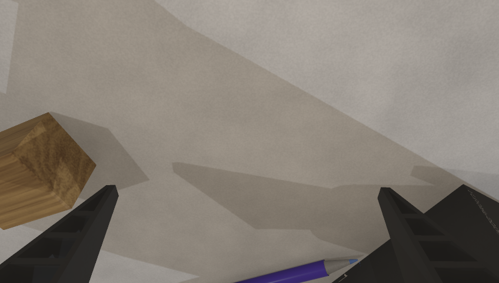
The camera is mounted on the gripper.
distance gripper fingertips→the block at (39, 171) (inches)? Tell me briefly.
Close to 3.2 inches.
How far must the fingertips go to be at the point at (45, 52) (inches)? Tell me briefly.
About 3.7 inches from the point at (45, 52).
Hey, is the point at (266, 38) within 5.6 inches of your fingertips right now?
yes
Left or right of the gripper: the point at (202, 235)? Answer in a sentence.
Pretty sure it's left.
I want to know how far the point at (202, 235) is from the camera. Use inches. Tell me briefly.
About 7.5 inches from the camera.
